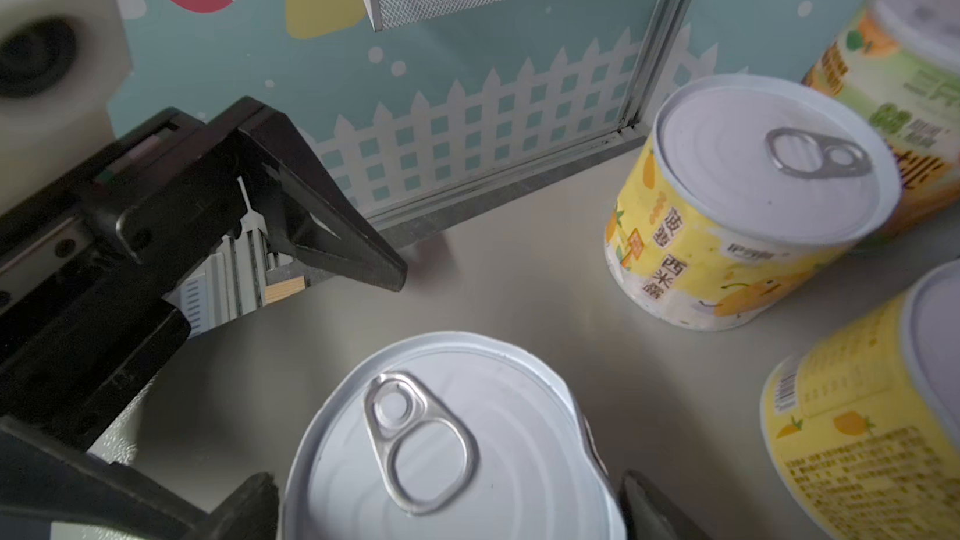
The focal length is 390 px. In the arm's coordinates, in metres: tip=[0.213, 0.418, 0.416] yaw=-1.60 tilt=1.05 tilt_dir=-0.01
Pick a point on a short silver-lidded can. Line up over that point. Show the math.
Short silver-lidded can: at (454, 532)
Spot straight below the gripper: (442, 501)
Error right in the image ≈ 0.003 m
Error up in the image ≈ -0.007 m
Image right, in the arm's axes = (cos(yaw), sin(yaw)) = (cos(-1.60), sin(-1.60)) = (-0.029, -1.000)
Image up, in the arm's axes = (-sin(yaw), cos(yaw)) = (1.000, -0.029)
Move = error right · image right + error up · image up = 0.003 · (-0.029, -1.000) + (-0.007) · (1.000, -0.029) = (-0.007, -0.003) m
New position = tip + move = (0.213, 0.418) + (-0.007, -0.003) = (0.206, 0.415) m
Distance to move = √((-0.007)² + (-0.003)²) = 0.008 m
Already lined up (within 0.02 m)? 0.008 < 0.02, so yes
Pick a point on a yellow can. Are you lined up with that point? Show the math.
Yellow can: at (888, 415)
Spot straight below the gripper: (442, 501)
Error right in the image ≈ 0.118 m
Error up in the image ≈ 0.016 m
Image right, in the arm's axes = (cos(yaw), sin(yaw)) = (cos(-1.60), sin(-1.60)) = (-0.029, -1.000)
Image up, in the arm's axes = (-sin(yaw), cos(yaw)) = (1.000, -0.029)
Move = error right · image right + error up · image up = 0.118 · (-0.029, -1.000) + 0.016 · (1.000, -0.029) = (0.013, -0.118) m
New position = tip + move = (0.213, 0.418) + (0.013, -0.118) = (0.226, 0.300) m
Distance to move = √(0.013² + (-0.118)²) = 0.119 m
Lined up (within 0.02 m)? 0.119 ≥ 0.02, so no
